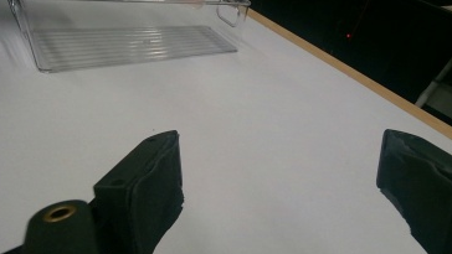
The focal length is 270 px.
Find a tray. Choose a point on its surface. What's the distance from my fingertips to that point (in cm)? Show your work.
Where the fingertips would meet: at (277, 149), depth ≈ 11.2 cm
Tray: at (91, 26), depth ≈ 34.8 cm
Ahead = object depth − fingertip depth = 34.8 − 11.2 = 23.6 cm
Right of the fingertips ≈ -22.4 cm
Down from the fingertips ≈ -14.3 cm
Total distance = √(ahead² + right² + down²) = √(23.6² + (-22.4)² + (-14.3)²) = 35.5 cm
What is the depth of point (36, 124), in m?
0.211
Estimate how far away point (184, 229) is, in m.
0.176
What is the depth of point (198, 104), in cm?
28.4
